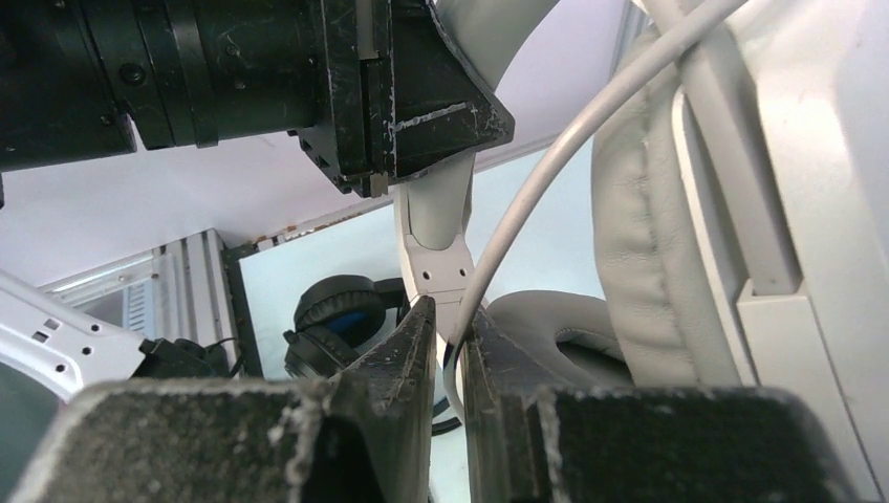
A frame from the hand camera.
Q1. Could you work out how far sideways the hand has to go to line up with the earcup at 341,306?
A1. Left by 10.8 centimeters

